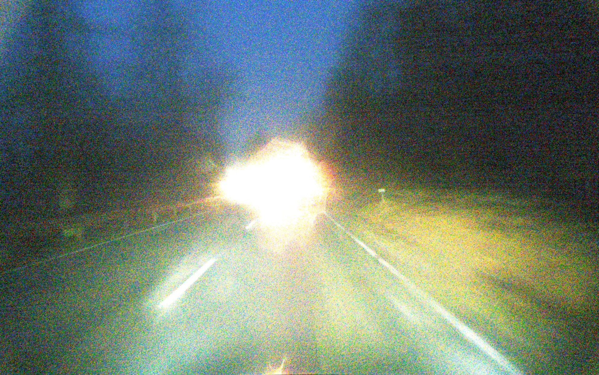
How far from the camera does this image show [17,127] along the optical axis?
19.3 meters

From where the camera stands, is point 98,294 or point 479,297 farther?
point 98,294

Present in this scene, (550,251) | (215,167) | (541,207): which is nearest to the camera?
(550,251)

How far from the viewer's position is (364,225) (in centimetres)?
1818

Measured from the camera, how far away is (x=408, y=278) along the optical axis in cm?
875

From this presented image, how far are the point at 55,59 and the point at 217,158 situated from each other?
3998 cm

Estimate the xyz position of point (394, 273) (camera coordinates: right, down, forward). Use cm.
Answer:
(165, 156, 926)

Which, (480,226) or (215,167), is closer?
(480,226)

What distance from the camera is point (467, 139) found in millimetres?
20362

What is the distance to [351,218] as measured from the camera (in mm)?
21737

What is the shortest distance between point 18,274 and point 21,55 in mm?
12589

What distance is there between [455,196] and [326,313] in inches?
642

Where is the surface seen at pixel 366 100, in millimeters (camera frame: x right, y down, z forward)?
(5180, -6696, 42181)

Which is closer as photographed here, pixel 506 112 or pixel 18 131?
pixel 506 112

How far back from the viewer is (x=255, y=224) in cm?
2097

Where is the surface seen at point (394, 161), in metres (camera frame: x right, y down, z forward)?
(6.37, -1.57, 35.60)

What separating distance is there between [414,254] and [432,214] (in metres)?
5.31

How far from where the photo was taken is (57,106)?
66.5 feet

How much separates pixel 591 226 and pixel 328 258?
17.1ft

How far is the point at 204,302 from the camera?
689cm

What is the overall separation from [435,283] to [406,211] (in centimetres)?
1081

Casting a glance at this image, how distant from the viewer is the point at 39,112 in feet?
63.4

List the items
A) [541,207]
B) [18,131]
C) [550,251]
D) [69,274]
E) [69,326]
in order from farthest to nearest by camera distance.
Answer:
[18,131] > [541,207] > [69,274] > [550,251] > [69,326]
